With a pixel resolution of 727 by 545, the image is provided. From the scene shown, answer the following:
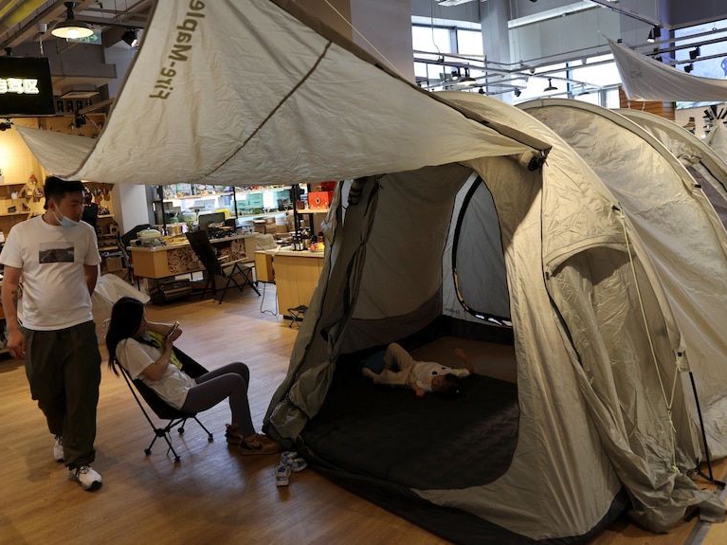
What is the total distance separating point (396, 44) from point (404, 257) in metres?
2.99

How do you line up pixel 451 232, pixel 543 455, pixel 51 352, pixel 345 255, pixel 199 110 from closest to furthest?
pixel 199 110 < pixel 543 455 < pixel 51 352 < pixel 345 255 < pixel 451 232

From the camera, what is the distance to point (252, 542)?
274 cm

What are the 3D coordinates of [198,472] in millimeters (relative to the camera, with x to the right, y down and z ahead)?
(-892, 1081, 3416)

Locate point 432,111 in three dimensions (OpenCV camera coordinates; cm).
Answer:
(25, -58, 229)

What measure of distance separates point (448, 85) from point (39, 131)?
32.5ft

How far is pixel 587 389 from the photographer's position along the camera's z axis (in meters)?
2.69

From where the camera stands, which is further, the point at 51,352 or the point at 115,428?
the point at 115,428

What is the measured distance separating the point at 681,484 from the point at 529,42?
12725mm

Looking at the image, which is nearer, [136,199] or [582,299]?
[582,299]

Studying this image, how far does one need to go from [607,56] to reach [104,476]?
42.4ft

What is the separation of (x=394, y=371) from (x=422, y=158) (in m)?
2.04

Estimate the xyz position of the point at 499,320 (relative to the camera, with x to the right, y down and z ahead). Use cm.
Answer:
(111, 40, 523)

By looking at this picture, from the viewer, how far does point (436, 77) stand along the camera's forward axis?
46.7ft

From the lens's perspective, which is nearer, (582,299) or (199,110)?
(199,110)

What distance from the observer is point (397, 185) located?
4365 mm

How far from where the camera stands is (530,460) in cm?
266

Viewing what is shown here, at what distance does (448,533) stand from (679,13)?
10780 millimetres

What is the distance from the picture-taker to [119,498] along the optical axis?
3.21 m

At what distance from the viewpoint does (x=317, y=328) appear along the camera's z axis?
3.84m

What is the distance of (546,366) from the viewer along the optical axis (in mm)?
2710

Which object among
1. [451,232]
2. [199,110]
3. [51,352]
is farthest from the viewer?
[451,232]

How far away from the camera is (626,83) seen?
7372 mm
